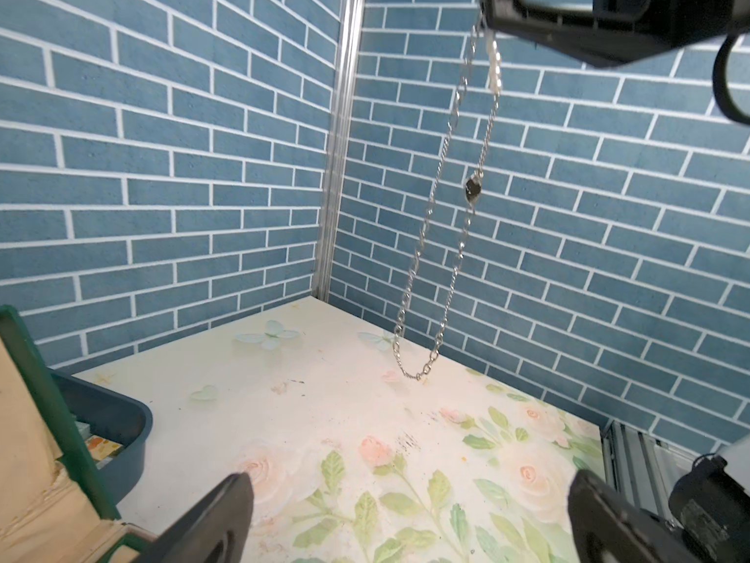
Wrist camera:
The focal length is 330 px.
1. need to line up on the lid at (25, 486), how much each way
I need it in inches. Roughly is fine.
10 in left / 5 in down
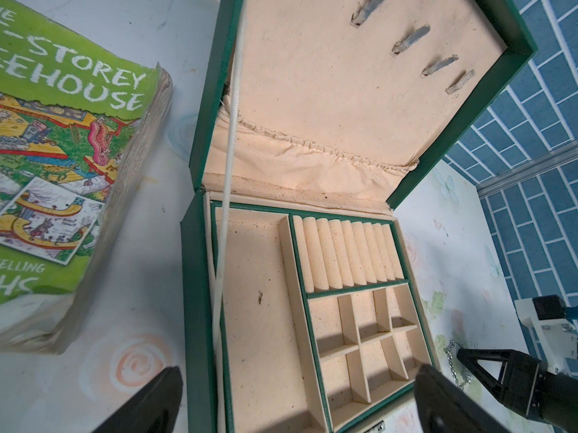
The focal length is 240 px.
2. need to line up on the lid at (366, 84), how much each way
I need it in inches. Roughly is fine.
2 in right / 4 in up
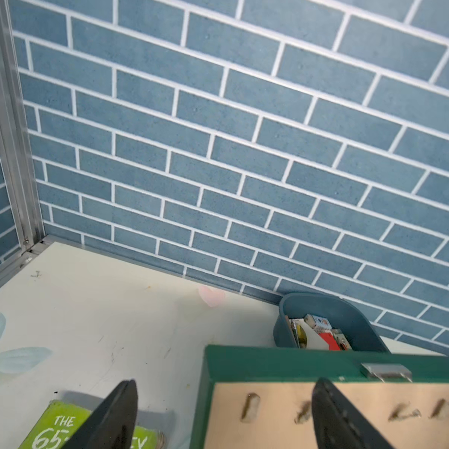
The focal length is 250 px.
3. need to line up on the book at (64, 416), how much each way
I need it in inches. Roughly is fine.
6 in left / 7 in down
